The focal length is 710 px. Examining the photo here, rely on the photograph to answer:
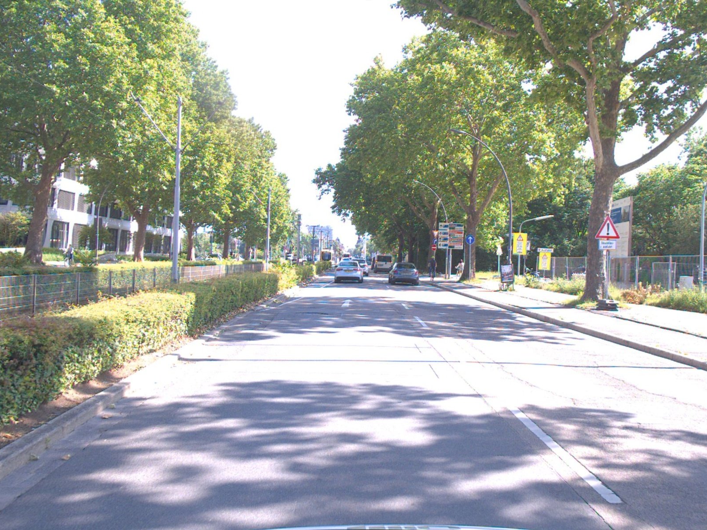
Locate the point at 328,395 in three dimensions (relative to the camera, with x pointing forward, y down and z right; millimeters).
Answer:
(7765, 1359, -275)

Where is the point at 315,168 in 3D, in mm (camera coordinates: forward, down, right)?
(76572, -9868, -4040)

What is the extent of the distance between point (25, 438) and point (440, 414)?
3668 millimetres

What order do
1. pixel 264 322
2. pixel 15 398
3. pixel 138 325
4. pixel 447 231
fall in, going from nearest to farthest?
pixel 15 398 < pixel 138 325 < pixel 264 322 < pixel 447 231

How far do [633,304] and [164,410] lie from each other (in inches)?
813

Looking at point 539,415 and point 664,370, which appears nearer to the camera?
point 539,415

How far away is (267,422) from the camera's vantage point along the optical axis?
658 centimetres

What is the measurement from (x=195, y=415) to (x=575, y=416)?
3.71 metres

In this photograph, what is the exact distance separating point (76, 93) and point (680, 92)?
33.8 m

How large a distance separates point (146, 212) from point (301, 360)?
7030 cm

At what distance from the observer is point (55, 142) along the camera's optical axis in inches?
1998

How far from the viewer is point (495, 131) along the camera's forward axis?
41199 mm

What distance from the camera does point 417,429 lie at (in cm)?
633

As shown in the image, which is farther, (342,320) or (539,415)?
(342,320)

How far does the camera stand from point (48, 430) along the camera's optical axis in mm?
5911

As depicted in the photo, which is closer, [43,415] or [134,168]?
[43,415]

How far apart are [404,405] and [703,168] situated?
5180 centimetres

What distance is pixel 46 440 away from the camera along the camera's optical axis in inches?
225

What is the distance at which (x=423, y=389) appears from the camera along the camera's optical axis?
27.2 feet

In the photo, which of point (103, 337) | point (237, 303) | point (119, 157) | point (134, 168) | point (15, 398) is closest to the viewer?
point (15, 398)

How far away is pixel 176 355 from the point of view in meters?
10.3

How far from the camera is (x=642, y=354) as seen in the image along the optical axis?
12.9 m

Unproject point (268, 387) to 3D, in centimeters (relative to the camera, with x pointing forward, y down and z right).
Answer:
(812, 133, -96)
